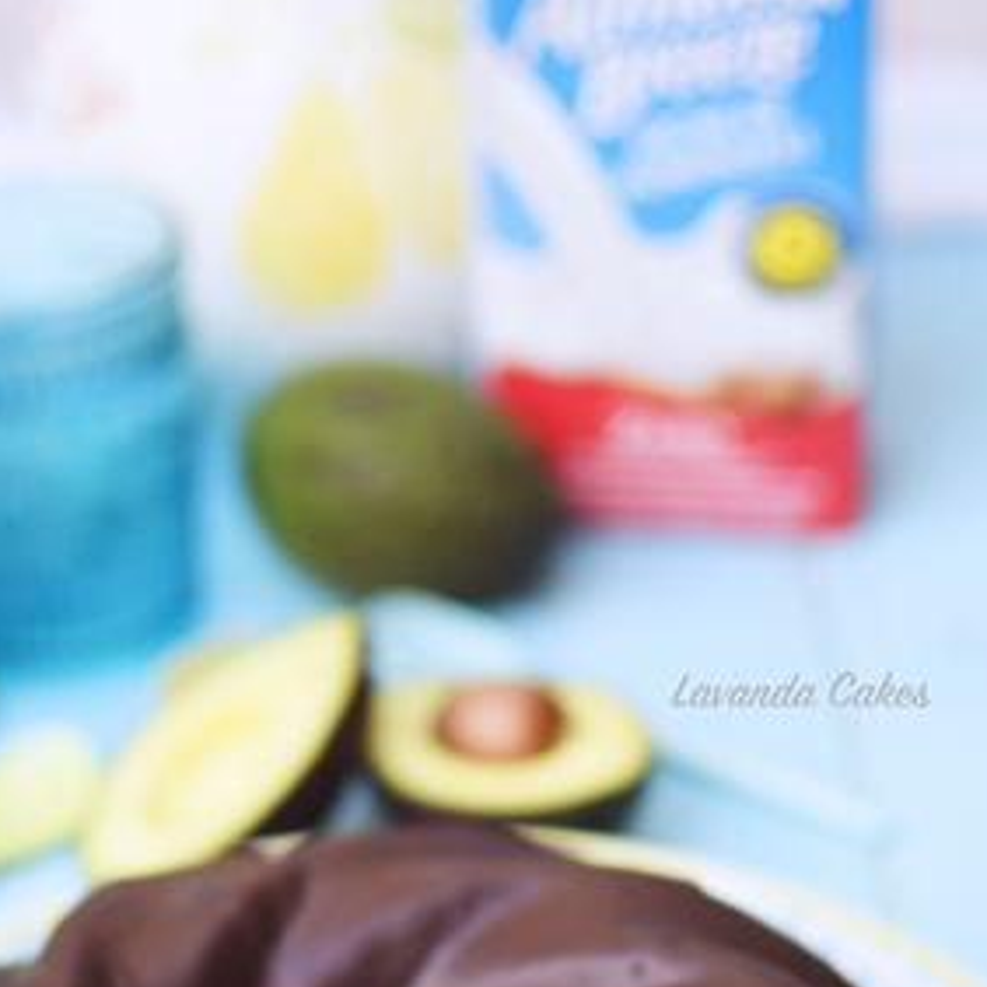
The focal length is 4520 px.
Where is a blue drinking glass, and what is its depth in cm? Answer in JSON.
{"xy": [40, 418], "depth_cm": 117.8}
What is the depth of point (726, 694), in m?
1.148
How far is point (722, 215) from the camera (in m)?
1.201
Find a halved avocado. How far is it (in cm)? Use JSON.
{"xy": [505, 750], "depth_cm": 108.5}
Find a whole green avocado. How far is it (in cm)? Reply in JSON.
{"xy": [397, 481], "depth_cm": 118.6}
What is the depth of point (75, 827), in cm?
112.2
